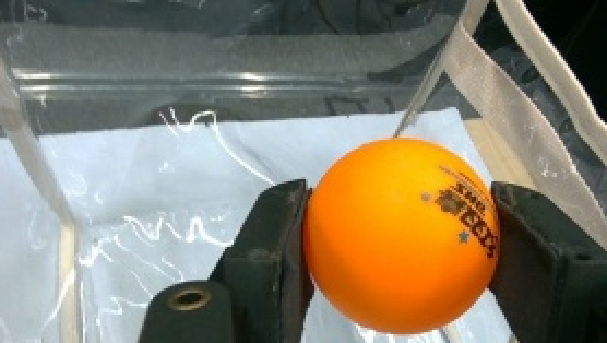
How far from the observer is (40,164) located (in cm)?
25.7

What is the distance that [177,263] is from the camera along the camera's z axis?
12.43 inches

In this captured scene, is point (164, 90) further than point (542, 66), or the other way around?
point (164, 90)

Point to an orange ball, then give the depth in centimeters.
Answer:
(400, 232), 8.1 centimeters

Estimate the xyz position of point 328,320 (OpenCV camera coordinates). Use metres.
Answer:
(0.017, 0.100, 0.315)

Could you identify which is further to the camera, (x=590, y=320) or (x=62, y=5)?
(x=62, y=5)

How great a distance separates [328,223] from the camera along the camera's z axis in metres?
0.087

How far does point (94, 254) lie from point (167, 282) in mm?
48

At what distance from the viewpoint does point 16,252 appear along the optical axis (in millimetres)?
308

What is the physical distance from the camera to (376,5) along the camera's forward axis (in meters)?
0.270

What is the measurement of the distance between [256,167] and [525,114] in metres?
0.208

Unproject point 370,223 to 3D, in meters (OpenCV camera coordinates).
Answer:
(0.012, 0.009, 0.083)

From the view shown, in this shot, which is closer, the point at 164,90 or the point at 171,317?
the point at 171,317

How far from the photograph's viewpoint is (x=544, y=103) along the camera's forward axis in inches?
7.97

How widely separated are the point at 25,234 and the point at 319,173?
20.2cm

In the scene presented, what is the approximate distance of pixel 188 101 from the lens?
1.026 ft

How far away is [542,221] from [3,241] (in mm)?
324

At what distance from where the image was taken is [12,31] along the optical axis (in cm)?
21.6
